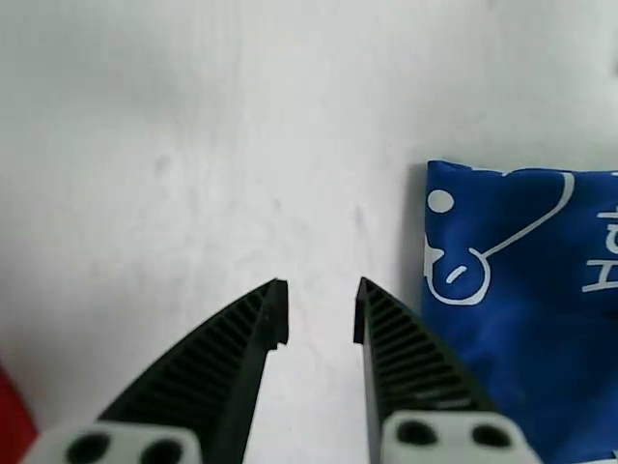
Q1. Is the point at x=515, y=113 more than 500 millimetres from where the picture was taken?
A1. no

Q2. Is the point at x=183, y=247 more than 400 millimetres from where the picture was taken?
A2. no

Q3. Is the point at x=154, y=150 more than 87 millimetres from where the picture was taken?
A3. yes

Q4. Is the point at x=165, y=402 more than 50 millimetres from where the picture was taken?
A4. yes

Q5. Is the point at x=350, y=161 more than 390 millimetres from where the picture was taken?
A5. no

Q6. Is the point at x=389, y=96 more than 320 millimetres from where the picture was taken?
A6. no

